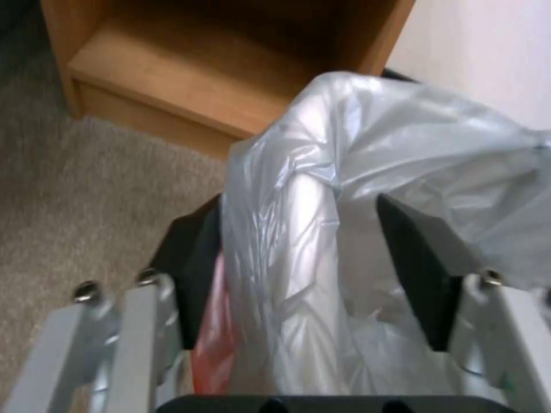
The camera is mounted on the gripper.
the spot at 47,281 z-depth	0.313m
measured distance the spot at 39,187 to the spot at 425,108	0.439m
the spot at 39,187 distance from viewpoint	0.356m
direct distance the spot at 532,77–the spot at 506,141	0.740m
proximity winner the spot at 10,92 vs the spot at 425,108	the spot at 425,108
